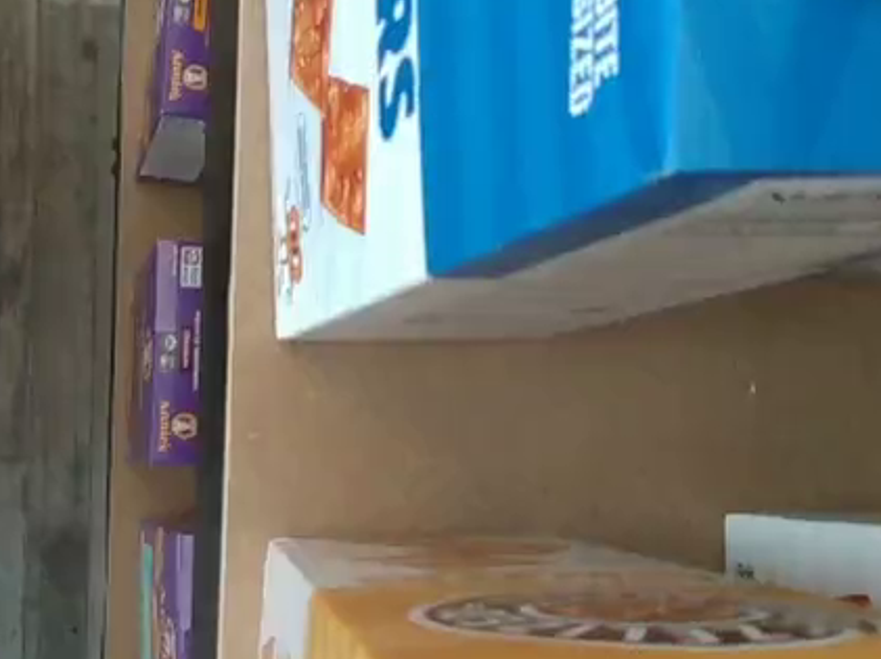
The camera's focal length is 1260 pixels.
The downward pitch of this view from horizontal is 72°.
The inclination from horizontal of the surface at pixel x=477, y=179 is 89°.
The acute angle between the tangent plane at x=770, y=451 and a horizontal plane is 0°.
